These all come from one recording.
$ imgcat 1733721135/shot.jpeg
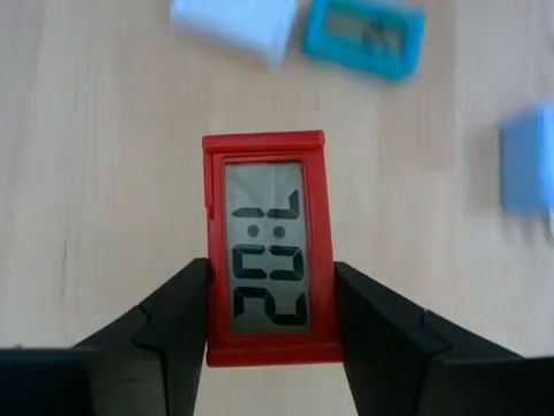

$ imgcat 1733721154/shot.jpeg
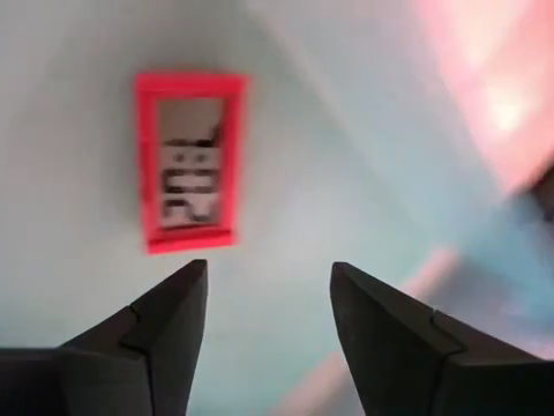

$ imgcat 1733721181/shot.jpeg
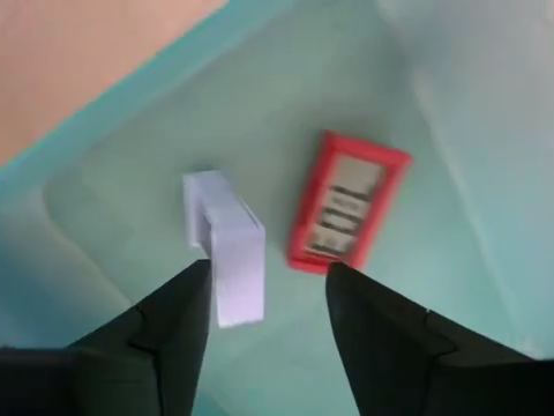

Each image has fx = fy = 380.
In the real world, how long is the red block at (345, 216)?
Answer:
6.4 cm
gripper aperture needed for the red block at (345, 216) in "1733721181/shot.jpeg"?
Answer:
3.8 cm
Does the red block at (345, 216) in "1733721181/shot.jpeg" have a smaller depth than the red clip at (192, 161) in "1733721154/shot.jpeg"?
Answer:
no
